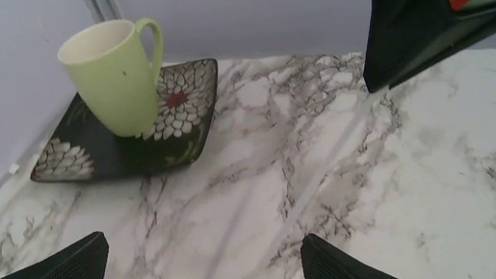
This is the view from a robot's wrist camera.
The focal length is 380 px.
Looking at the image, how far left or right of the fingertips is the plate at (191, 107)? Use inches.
Estimate: 0.5 in to the left.
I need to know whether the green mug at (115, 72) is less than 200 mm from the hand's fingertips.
Nope
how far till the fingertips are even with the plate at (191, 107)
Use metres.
It's 0.273 m.
